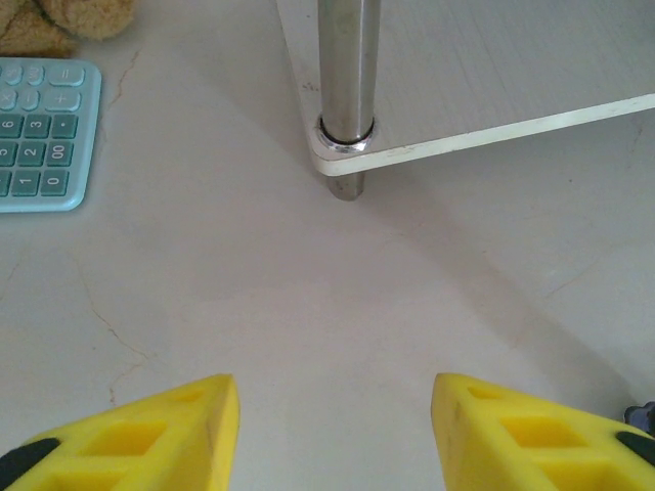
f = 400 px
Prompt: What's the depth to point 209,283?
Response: ~246 mm

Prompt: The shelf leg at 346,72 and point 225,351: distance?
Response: ~164 mm

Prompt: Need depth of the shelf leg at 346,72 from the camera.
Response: ~156 mm

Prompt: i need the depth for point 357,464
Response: ~211 mm

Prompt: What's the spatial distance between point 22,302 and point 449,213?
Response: ~272 mm

